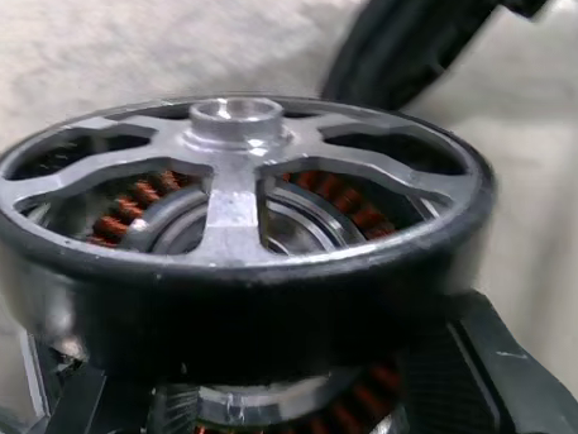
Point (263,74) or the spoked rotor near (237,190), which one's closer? The spoked rotor near (237,190)
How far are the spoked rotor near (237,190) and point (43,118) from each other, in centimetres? 12.8 centimetres
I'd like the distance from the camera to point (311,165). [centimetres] 8.2 centimetres
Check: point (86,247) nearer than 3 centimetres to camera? No
